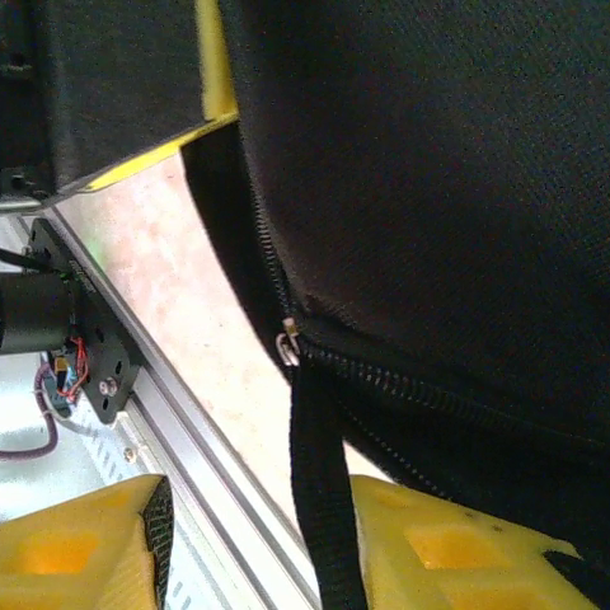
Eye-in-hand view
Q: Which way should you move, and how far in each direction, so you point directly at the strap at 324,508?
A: Right by 0.5 inches; down by 0.0 inches.
